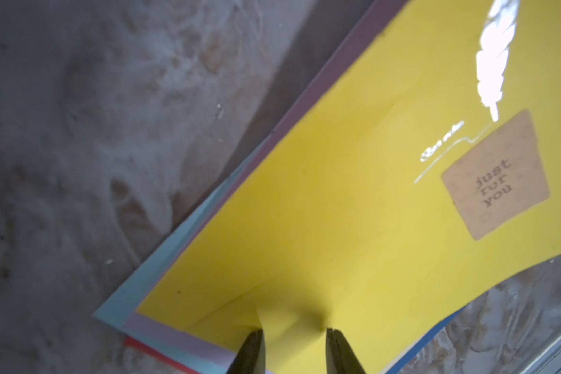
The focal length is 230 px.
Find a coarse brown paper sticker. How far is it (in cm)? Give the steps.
Pixel: (495, 180)
Opposite edges: (454, 204), (538, 152)
Apparent size = sqrt((538 - 454)^2 + (204 - 152)^2) = 99 px
True size: about 3.6 cm
Depth = focal length * true size / apparent size = 230 * 3.6 / 99 = 8.4 cm
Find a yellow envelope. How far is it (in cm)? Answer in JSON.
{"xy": [327, 212], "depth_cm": 7.8}
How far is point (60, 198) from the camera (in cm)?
6.5
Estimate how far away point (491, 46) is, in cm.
6.8
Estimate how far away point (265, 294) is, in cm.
8.4
